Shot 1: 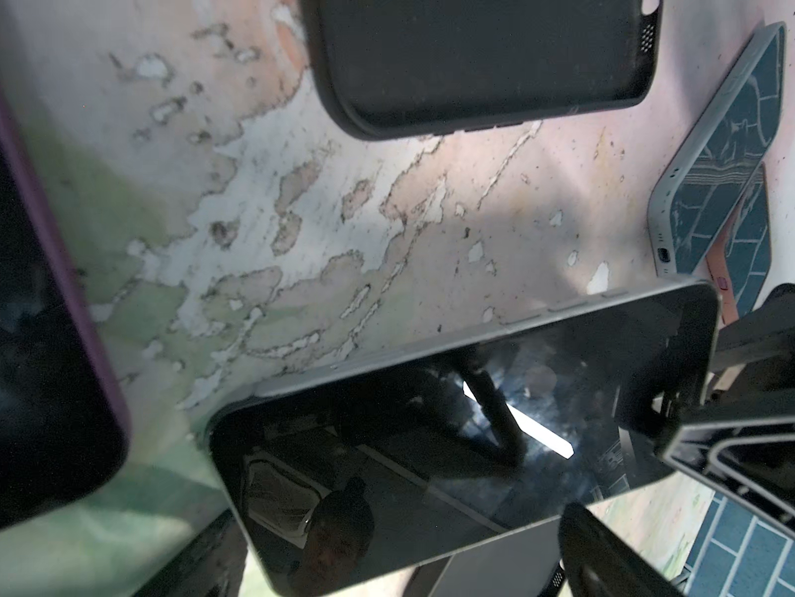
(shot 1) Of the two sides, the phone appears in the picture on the right.
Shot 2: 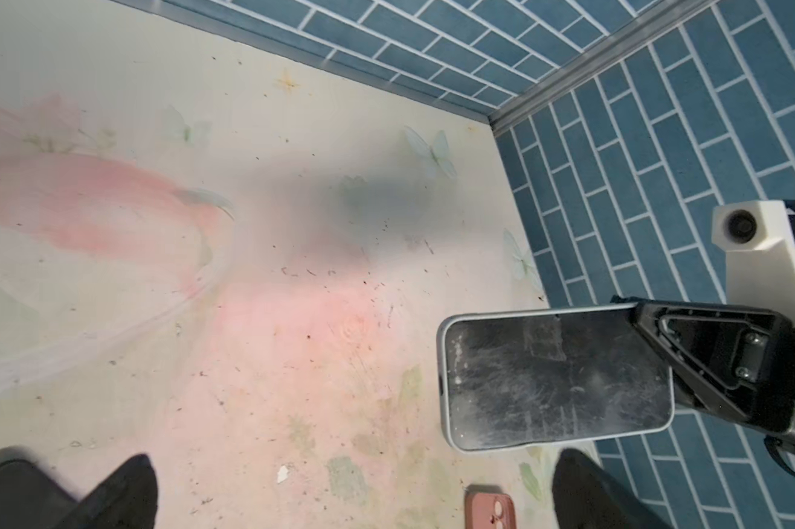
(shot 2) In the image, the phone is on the right.
